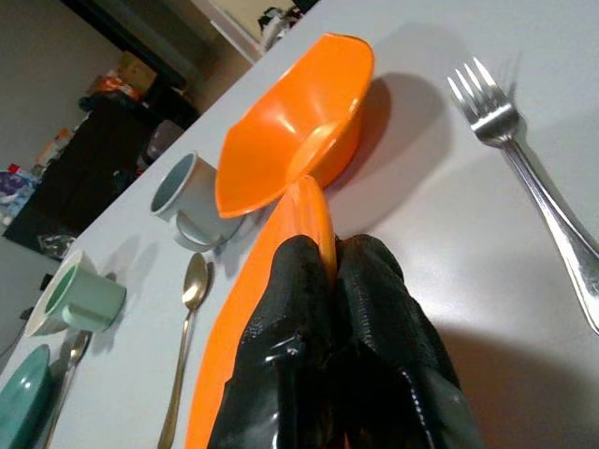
The range from the camera to point <553, 43> is 0.233 m.
The range from the camera to point <31, 417> is 0.520 m.
The range from the camera to point <504, 113> is 0.228 m.
The range from the camera to point <389, 106> is 0.322 m.
The range from the camera to point <482, 262> is 0.192 m.
The range from the camera to point <444, 39> is 0.321 m.
Measured from the camera, point <328, 103> is 0.372 m away.
